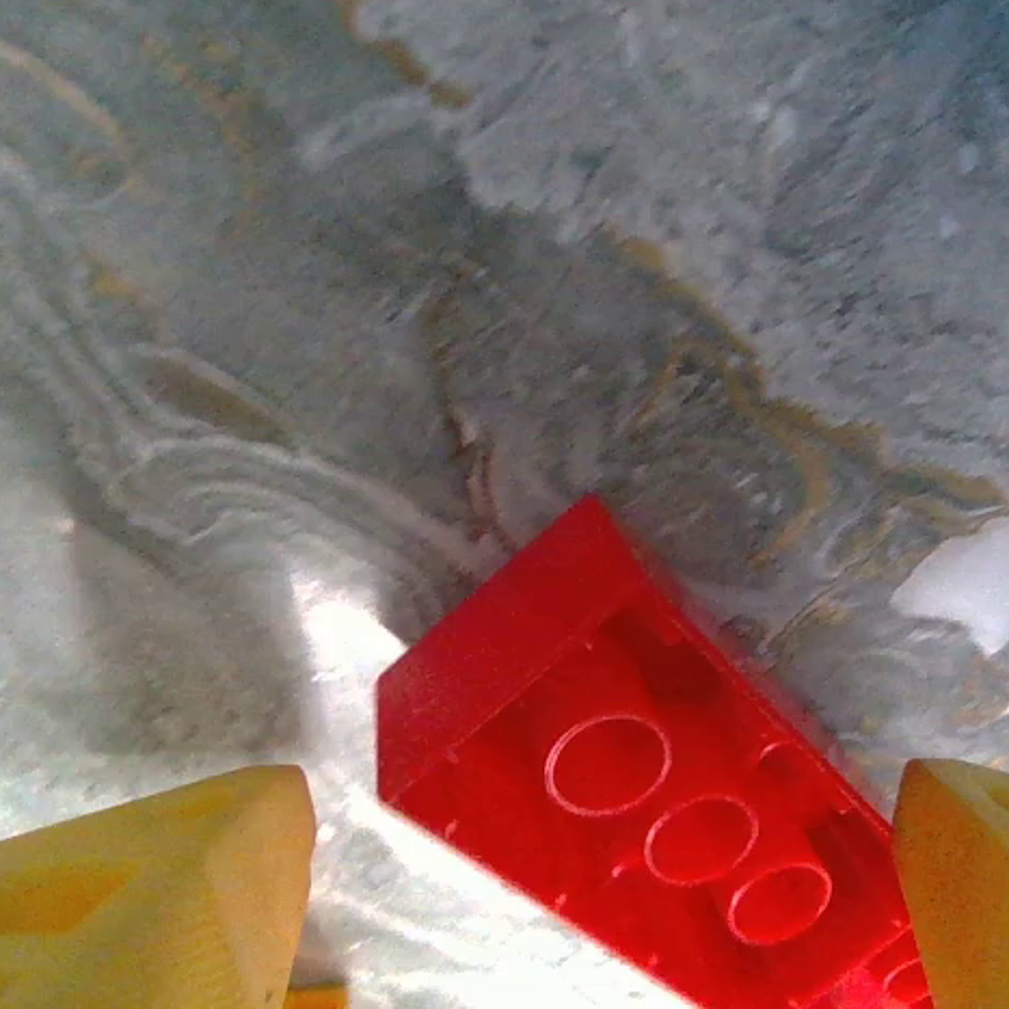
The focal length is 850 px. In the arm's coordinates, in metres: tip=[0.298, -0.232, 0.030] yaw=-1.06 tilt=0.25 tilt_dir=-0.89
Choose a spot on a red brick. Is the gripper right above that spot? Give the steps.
Red brick: at (599, 707)
Spot straight below the gripper: (599, 810)
Offset right in the picture: about -0.001 m
Offset up in the picture: about 0.018 m
Picture right, in the arm's axes = (cos(yaw), sin(yaw)) = (cos(-1.06), sin(-1.06)) = (0.489, -0.872)
Picture up, in the arm's axes = (-sin(yaw), cos(yaw)) = (0.872, 0.489)
Move = offset right * picture right + offset up * picture up = -0.001 * (0.489, -0.872) + 0.018 * (0.872, 0.489) = (0.015, 0.010) m
Goal = tip + move = (0.298, -0.232) + (0.015, 0.010) = (0.313, -0.222) m
Length of the move = sqrt(0.015^2 + 0.010^2) = 0.018 m
Lined up (within 0.02 m)? 0.018 < 0.02, so yes
